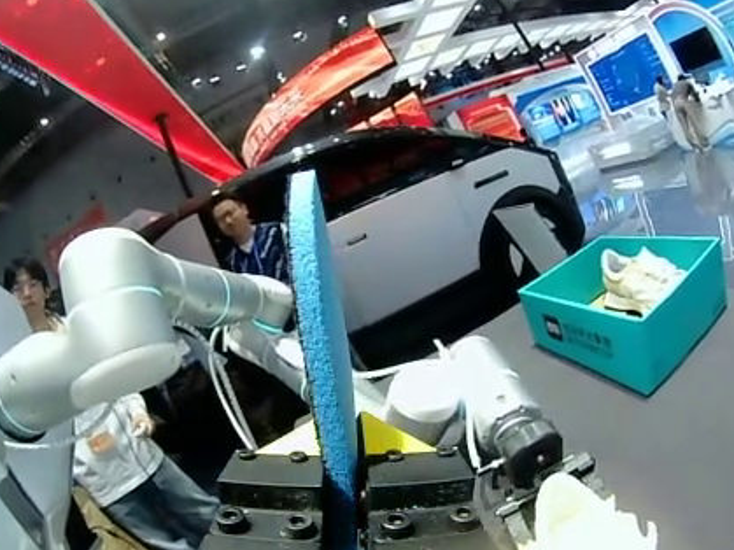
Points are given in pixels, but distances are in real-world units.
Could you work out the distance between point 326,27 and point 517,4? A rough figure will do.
about 14 ft
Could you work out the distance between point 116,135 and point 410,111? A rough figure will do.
about 17 ft
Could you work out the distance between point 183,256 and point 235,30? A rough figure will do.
about 15 ft
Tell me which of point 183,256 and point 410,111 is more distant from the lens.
point 410,111
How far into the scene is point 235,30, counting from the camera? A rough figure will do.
about 16 ft
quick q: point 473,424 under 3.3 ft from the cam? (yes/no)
yes
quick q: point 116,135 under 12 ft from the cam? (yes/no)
no
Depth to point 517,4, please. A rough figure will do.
about 19 ft
